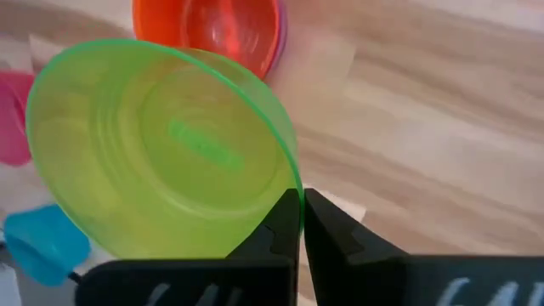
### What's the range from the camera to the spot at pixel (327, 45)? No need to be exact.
It's about 22 cm away.

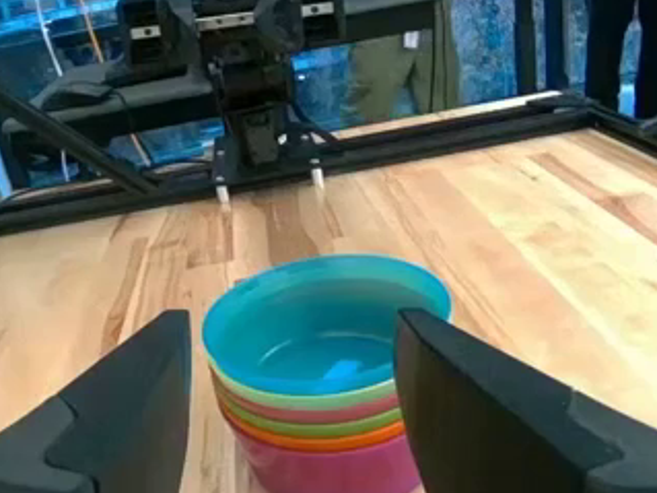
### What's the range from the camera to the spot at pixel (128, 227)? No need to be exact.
It's about 72 cm away.

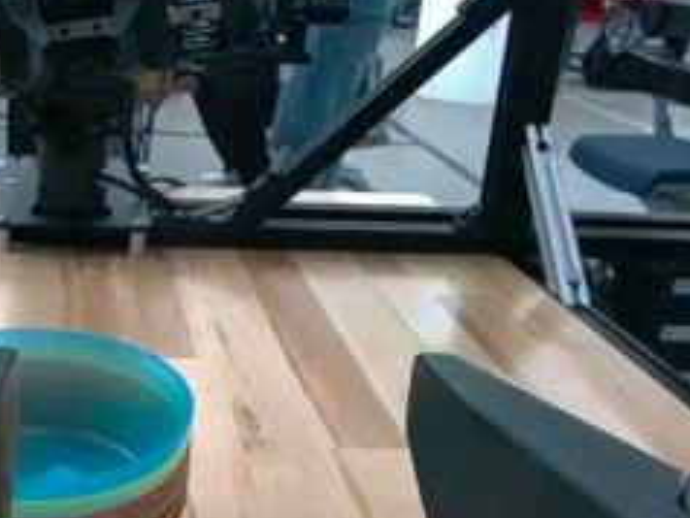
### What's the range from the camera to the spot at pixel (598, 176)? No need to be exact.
It's about 319 cm away.

